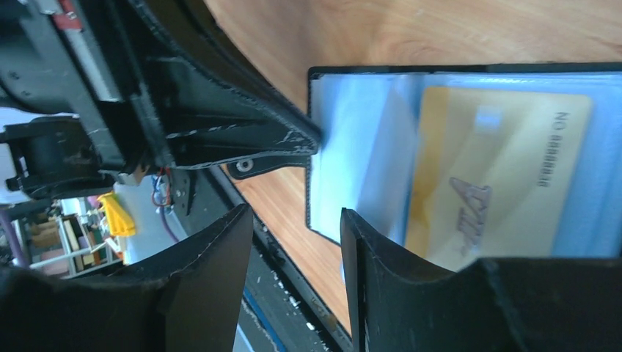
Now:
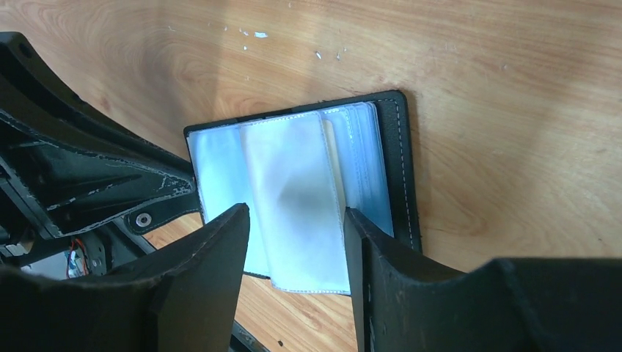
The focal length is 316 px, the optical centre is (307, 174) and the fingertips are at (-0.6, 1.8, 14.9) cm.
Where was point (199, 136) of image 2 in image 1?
[333, 81]
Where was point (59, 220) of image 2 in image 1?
[175, 150]
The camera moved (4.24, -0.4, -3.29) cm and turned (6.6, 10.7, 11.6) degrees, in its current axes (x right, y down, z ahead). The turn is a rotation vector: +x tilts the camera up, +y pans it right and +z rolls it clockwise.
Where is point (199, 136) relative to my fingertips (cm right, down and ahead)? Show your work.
In image 1: (333, 81)
Lens distortion: small
Without the rotation = (333, 81) rotated by (-6.6, -10.7, -11.6) degrees = (259, 121)
Disparity in x = 259 - 199 = 60 px
Pixels from centre = 259 - 307 = -48 px
Depth = (focal length * move right - pixels from centre * move ahead) / disparity = (316 * 4.24 - (-48) * (-3.29)) / 60 = (1339.84 - 157.92) / 60 = 1181.92 / 60 = 19.7 cm
Right of the camera = (x - centre x) * depth / focal length = (199 - 307) * 19.7 / 316 = -6.7 cm
Down from the camera = (y - centre y) * depth / focal length = (136 - 174) * 19.7 / 316 = -2.4 cm
Offset = (right, down, depth) - fingertips = (-6.7, -2.4, 19.7) - (-0.6, 1.8, 14.9) = (-6.1, -4.2, 4.8) cm
Between the fingers? no
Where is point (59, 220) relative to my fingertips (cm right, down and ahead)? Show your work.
In image 1: (175, 150)
Lens distortion: too large to triangulate
Depth ~ 18.0 cm
Right of the camera ~ -14.3 cm
Down from the camera ~ 2.7 cm
Offset = (right, down, depth) - fingertips = (-14.3, 2.7, 18.0) - (-0.6, 1.8, 14.9) = (-13.7, 0.9, 3.1) cm
Between the fingers? no
